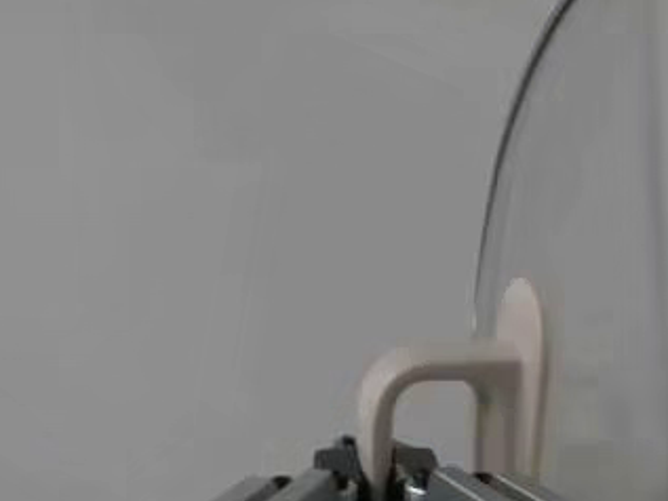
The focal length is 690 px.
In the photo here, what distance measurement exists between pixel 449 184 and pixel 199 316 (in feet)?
0.782

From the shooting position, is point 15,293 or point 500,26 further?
point 15,293

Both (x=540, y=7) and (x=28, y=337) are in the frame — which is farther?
(x=28, y=337)

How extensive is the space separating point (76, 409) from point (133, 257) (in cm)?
14.7

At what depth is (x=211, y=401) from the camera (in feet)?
1.955

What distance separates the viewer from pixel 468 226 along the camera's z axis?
0.572 meters

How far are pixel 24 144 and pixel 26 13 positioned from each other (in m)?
0.106

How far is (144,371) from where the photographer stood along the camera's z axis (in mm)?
598

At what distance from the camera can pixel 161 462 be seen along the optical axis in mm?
603

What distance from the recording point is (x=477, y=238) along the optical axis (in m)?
0.573

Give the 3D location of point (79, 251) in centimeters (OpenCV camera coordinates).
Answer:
(-21.9, 0.1, 59.4)

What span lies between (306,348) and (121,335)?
16.2 centimetres

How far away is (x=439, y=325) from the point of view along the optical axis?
0.579 m

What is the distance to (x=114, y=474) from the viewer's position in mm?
607

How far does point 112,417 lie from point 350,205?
0.281m

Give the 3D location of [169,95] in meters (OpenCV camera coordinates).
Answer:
(-0.136, -0.127, 0.579)

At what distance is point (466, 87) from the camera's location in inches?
22.23

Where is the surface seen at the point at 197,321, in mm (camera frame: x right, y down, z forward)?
(-118, 61, 591)

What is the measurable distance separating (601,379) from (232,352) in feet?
1.033

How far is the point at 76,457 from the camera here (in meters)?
0.609
